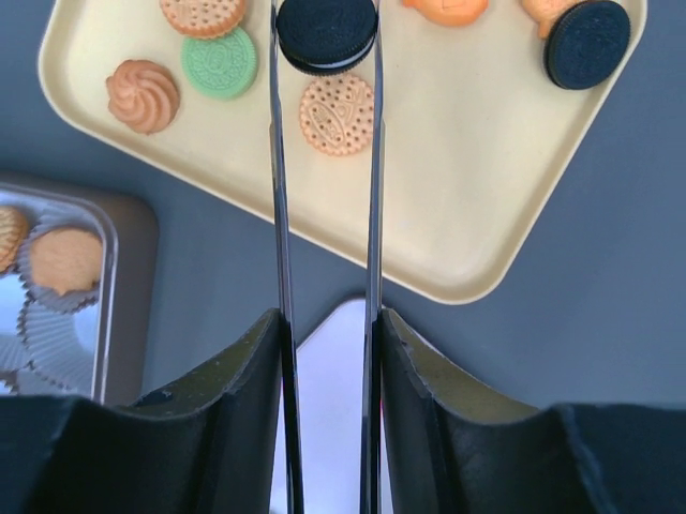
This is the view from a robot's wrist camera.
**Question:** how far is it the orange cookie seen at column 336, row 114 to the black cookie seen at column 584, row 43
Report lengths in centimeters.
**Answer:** 14.5 cm.

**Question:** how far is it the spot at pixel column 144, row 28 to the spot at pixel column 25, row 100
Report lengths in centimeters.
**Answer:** 8.6 cm.

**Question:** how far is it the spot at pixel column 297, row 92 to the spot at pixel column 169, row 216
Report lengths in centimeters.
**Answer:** 11.3 cm.

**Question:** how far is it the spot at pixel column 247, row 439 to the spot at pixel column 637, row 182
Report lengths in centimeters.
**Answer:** 29.1 cm.

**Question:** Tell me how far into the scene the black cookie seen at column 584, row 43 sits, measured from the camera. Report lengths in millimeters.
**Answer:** 232 mm.

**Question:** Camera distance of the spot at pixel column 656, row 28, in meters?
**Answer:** 0.247 m.

